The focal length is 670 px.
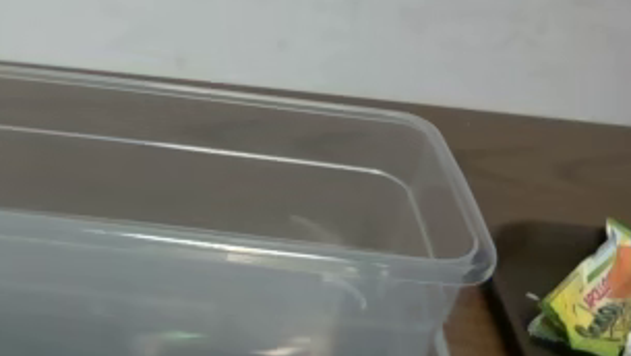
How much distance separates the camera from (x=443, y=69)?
0.618m

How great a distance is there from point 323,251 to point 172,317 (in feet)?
0.221

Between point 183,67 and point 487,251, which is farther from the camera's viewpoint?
point 183,67

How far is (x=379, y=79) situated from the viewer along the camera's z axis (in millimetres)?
618

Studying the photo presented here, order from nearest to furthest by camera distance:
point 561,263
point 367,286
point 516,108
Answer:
point 367,286
point 561,263
point 516,108

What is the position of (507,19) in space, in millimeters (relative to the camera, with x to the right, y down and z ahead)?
(159, -134, 600)

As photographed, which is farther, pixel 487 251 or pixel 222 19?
pixel 222 19

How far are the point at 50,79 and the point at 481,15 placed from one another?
0.393 metres

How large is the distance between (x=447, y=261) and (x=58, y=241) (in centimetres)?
13.9

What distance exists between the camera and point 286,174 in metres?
0.353

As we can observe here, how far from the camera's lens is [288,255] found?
238 mm

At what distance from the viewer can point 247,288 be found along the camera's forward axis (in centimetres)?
24.9

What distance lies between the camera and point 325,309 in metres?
0.259

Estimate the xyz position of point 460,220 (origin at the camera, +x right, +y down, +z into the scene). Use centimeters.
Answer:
(5.6, 1.7, 28.0)

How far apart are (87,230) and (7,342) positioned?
0.255 ft

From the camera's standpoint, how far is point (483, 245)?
0.262m

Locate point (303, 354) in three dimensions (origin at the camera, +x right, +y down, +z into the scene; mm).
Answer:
(-6, 73, 277)

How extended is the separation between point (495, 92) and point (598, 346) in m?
0.323

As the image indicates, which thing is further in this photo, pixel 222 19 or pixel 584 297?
pixel 222 19

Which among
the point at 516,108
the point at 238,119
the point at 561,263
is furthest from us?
the point at 516,108

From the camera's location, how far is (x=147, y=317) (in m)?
0.258

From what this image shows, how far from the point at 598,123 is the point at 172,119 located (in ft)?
1.509

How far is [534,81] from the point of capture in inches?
24.82
